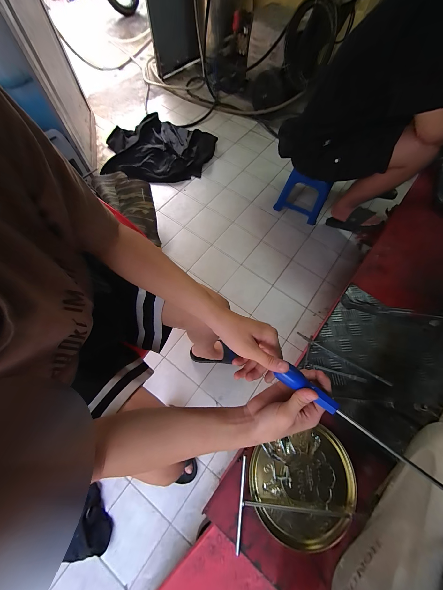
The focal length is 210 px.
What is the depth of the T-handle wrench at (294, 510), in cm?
50.7
